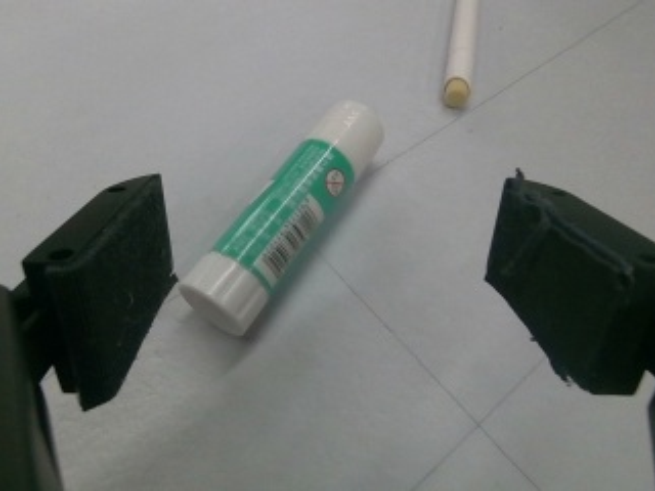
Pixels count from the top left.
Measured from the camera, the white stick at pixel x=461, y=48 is 218 mm away.
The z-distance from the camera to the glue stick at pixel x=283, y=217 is 143 mm.
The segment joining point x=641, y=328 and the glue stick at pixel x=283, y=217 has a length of 97 mm.
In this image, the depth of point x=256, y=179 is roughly 182 mm.
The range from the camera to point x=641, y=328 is 73 mm.
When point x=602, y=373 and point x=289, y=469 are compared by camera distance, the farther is point x=289, y=469.
